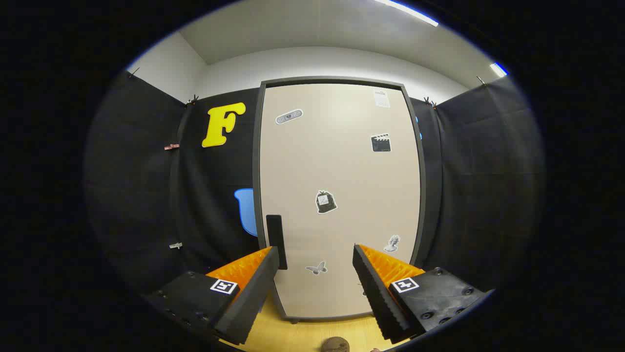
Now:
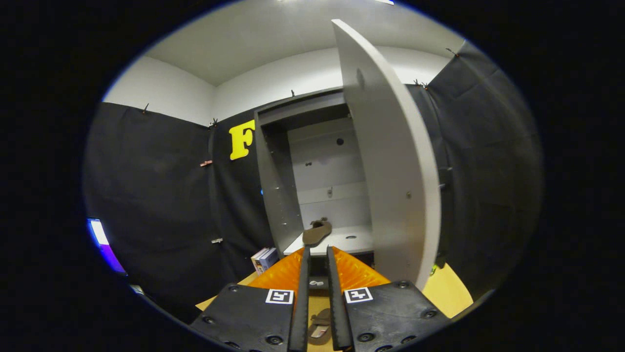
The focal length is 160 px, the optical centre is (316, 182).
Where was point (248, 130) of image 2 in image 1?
[231, 113]
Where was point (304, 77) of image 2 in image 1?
[311, 70]
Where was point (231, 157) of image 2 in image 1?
[203, 144]
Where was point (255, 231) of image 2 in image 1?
[221, 238]
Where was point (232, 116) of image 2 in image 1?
[217, 95]
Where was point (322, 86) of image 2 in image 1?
hidden
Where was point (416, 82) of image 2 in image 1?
[426, 100]
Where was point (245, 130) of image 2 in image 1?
[228, 113]
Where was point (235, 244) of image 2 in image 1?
[197, 252]
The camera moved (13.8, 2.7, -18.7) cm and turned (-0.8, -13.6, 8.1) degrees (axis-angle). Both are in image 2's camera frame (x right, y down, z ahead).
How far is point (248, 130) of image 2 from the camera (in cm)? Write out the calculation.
Same point in image 1: (231, 113)
Lens distortion: too large to triangulate
Depth ~ 108.7 cm
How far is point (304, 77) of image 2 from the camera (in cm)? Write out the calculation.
Same point in image 1: (311, 70)
Lens distortion: too large to triangulate
Depth ~ 107.0 cm
